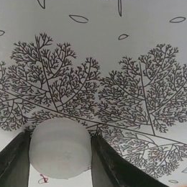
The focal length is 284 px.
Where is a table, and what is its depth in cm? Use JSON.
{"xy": [156, 18], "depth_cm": 10.9}
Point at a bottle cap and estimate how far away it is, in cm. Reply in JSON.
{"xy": [60, 149], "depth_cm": 13.4}
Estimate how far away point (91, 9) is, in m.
0.108
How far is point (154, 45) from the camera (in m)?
0.116
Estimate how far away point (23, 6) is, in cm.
10.8
